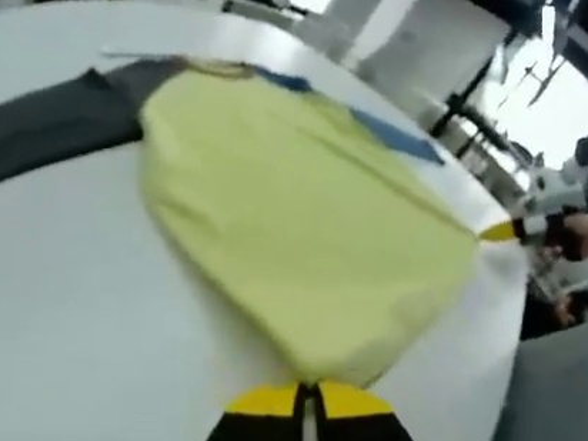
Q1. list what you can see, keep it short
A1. Yellow-green fabric, dark grey fabric, blue fabric, white table, two yellow-tipped grippers

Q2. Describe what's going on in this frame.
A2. A yellow-green piece of fabric, probably a shirt, is spread over a white table, with its near edge at the yellow-tipped gripper at the bottom. Another yellow-tipped gripper is at its right corner, and there is dark grey and blue fabric along the far side. The background is a blurry, brightly lit room.

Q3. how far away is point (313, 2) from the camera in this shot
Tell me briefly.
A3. Roughly 168.5 in.

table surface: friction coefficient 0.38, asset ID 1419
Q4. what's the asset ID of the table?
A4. The table's asset ID is 1419.

